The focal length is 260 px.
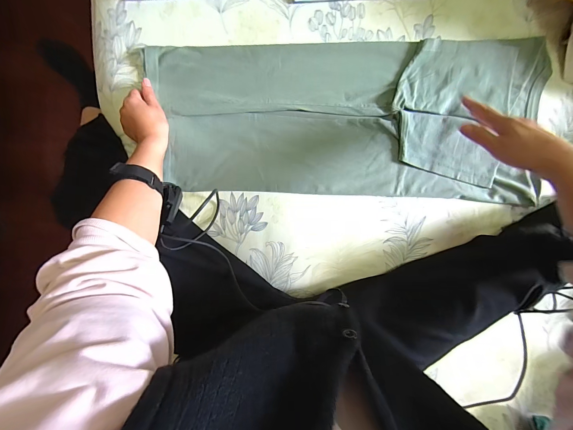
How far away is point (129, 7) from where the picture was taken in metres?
0.497

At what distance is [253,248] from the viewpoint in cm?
51.7

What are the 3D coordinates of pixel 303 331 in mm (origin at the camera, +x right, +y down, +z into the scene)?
(19, 124, 277)

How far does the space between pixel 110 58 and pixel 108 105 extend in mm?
88

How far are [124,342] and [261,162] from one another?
1.212 feet

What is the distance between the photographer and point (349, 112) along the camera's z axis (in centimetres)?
49.7

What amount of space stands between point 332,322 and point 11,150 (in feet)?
5.503

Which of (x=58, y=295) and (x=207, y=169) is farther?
(x=207, y=169)

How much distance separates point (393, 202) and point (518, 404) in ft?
1.674

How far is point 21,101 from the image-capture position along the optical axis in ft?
4.028

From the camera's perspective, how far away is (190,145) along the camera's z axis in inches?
19.46

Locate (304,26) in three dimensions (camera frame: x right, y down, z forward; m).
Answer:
(0.035, -0.361, 0.497)

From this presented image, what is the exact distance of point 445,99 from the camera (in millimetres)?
500

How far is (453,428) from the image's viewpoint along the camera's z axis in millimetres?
237

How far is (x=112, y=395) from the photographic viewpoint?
15.9cm

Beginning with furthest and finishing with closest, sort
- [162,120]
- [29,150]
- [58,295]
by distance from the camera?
1. [29,150]
2. [162,120]
3. [58,295]

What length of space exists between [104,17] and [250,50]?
0.954 ft

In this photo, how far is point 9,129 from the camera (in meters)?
1.195

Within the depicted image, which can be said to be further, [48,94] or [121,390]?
[48,94]

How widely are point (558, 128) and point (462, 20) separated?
286 millimetres

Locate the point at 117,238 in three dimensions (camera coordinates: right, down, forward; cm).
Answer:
(-19.6, 2.8, 30.1)

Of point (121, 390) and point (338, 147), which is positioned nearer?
point (121, 390)

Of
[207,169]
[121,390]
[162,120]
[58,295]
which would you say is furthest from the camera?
[207,169]
